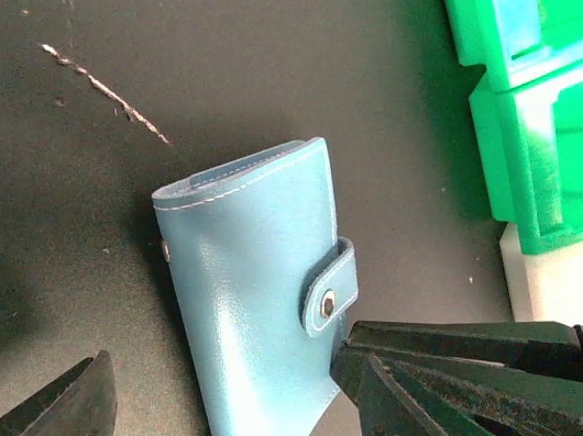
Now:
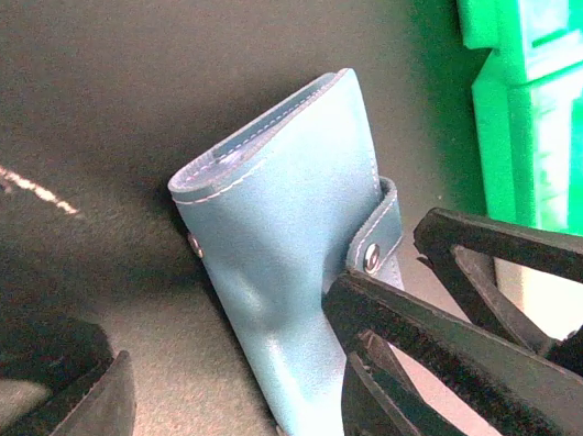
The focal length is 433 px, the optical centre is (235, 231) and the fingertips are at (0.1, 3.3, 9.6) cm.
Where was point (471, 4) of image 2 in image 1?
[462, 29]
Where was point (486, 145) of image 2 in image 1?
[485, 146]
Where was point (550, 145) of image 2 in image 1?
[538, 142]
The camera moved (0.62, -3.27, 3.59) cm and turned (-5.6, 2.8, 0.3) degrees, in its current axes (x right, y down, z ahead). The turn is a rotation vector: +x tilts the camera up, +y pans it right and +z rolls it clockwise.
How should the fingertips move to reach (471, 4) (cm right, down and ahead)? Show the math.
Same point in image 1: (462, 29)
Lens distortion: small
With the camera's turn undone = (462, 29) rotated by (5.6, -2.8, -0.3) degrees = (445, -21)
Parallax in x = 445 - 471 = -26 px
Pixels from centre = 445 - 235 = 210 px
Depth = (focal length * move right - pixels from centre * move ahead) / parallax = (433 * 0.62 - 210 * 3.59) / (-26) = (268.46 - 753.9) / (-26) = -485.44 / (-26) = 18.7 cm
Right of the camera: about 10.4 cm
Down from the camera: about -10.0 cm
From the fingertips = (right, down, depth) - fingertips = (10.4, -10.0, 18.7) - (0.1, 3.3, 9.6) = (10.3, -13.3, 9.1) cm
Between the fingers? no
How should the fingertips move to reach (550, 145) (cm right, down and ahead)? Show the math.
Same point in image 1: (538, 142)
Lens distortion: small
With the camera's turn undone = (538, 142) rotated by (5.6, -2.8, -0.3) degrees = (514, 99)
Parallax in y = 99 - 145 = -46 px
Pixels from centre = 99 - 231 = -132 px
Depth = (focal length * move down - pixels from centre * move ahead) / parallax = (433 * (-3.27) - (-132) * 3.59) / (-46) = (-1415.91 - (-473.88)) / (-46) = -942.03 / (-46) = 20.5 cm
Right of the camera: about 15.1 cm
Down from the camera: about -4.2 cm
From the fingertips = (right, down, depth) - fingertips = (15.1, -4.2, 20.5) - (0.1, 3.3, 9.6) = (15.0, -7.5, 10.9) cm
Between the fingers? no
